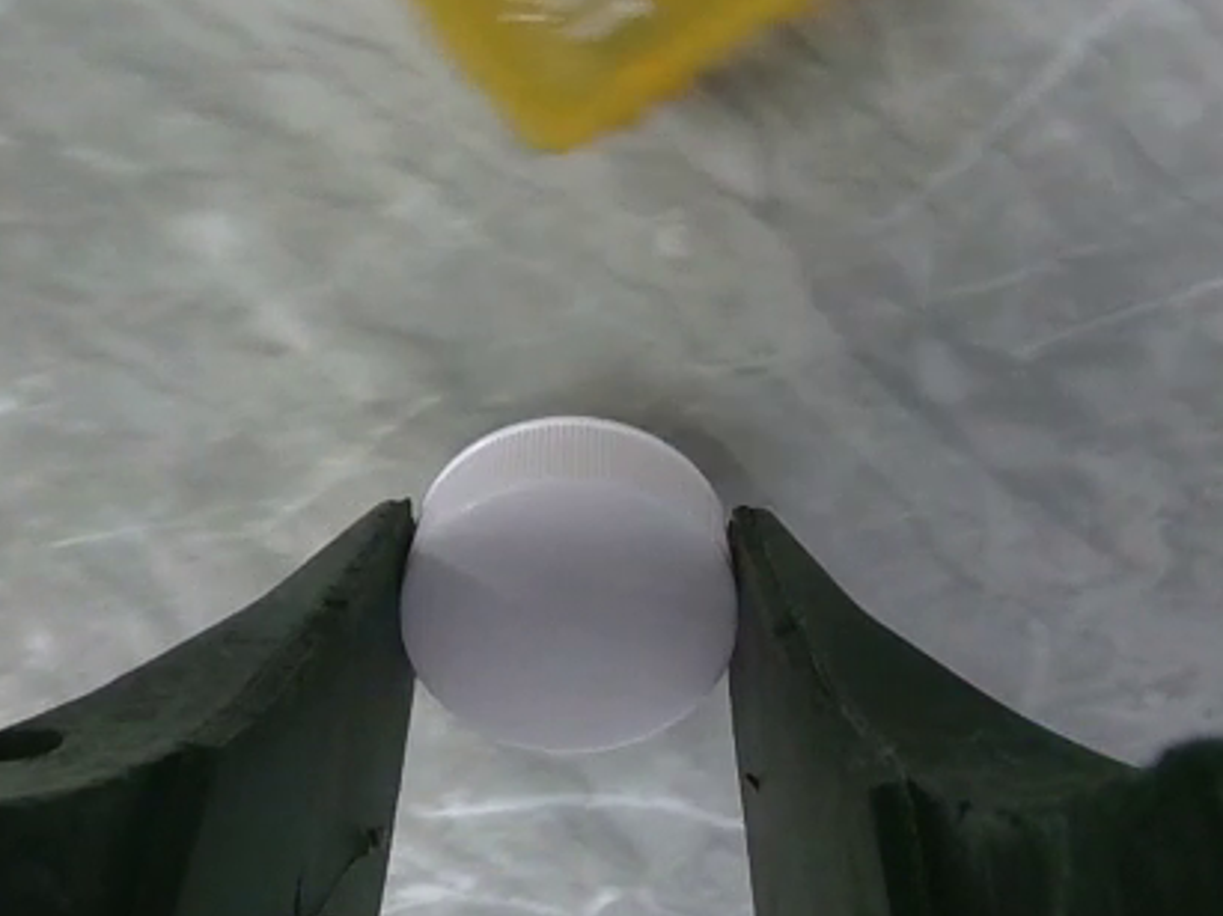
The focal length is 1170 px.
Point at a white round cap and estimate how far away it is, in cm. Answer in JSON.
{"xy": [569, 596], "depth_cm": 13.2}
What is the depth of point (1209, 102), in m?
0.120
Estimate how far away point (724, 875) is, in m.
0.196
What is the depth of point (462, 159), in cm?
13.5
